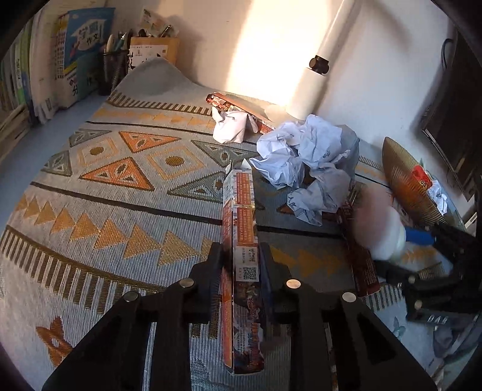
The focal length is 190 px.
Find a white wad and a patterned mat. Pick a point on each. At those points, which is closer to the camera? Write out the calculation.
White wad: at (229, 126), depth ≈ 20.2 cm
Patterned mat: at (120, 195), depth ≈ 13.2 cm
Compare the depths: 13.2 < 20.2
Closer: patterned mat
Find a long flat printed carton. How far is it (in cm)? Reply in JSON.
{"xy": [244, 204], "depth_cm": 13.5}
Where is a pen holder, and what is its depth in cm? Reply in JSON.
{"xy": [113, 69], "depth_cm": 22.5}
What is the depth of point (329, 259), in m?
0.145
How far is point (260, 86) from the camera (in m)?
0.329
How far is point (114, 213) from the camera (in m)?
0.120
